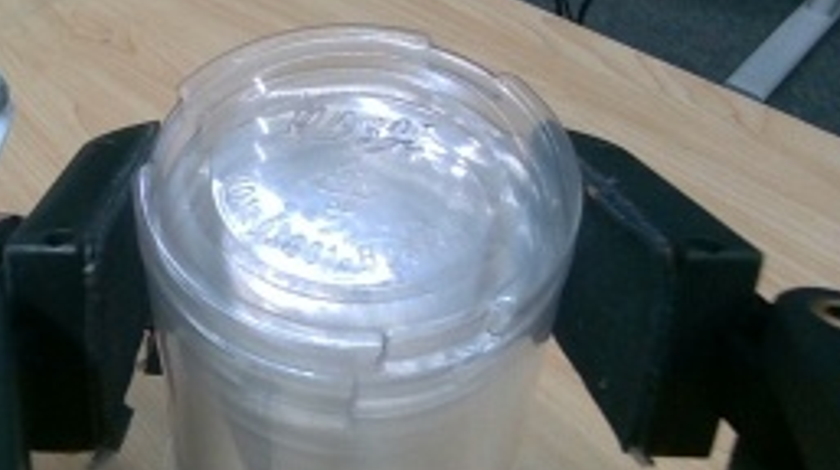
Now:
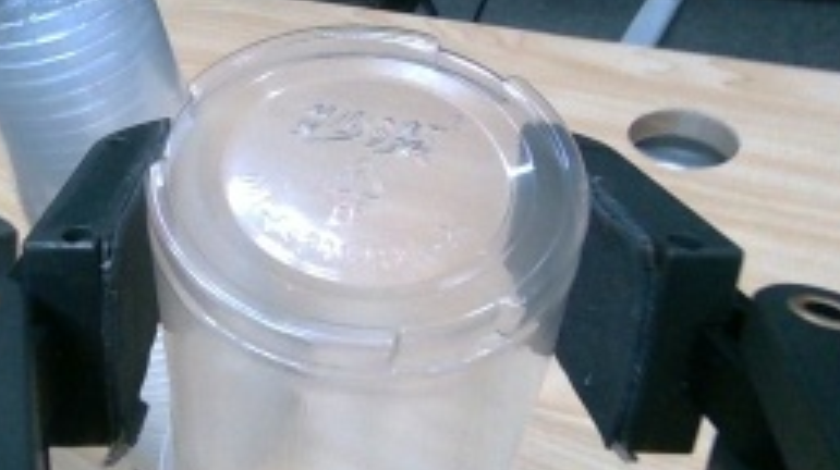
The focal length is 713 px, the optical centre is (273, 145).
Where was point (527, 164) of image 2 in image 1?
moved
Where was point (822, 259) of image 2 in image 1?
out of view
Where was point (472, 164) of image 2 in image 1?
moved
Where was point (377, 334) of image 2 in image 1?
moved
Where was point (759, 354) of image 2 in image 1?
on the gripper
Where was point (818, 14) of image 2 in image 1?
out of view
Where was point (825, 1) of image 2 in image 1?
out of view
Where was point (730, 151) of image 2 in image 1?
out of view
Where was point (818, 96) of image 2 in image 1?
out of view
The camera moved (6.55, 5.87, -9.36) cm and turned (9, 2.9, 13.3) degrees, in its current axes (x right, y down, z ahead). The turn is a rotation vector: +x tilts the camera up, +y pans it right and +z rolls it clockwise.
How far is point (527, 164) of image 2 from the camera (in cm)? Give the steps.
In image 1: it moved, so can't triangulate
Estimated depth ≈ 8.5 cm
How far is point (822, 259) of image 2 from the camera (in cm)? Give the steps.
In image 1: out of view, so can't triangulate
Estimated depth ≈ 28.9 cm
